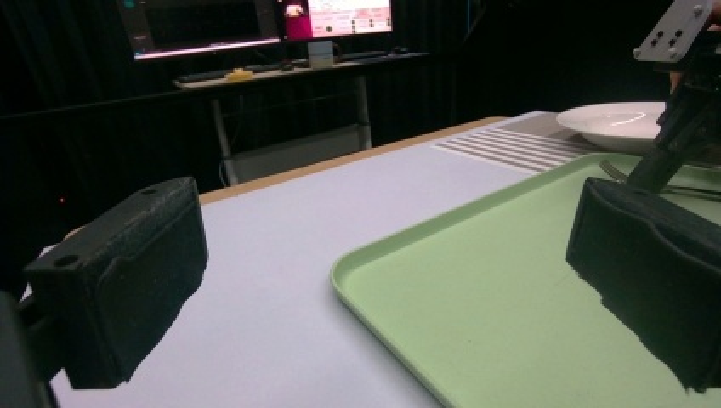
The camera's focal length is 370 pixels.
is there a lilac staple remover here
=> no
Do you have the tines in sight?
=> yes
Compute the depth of point 420,102 in camera coordinates. I need it in inches.
=> 85.0 inches
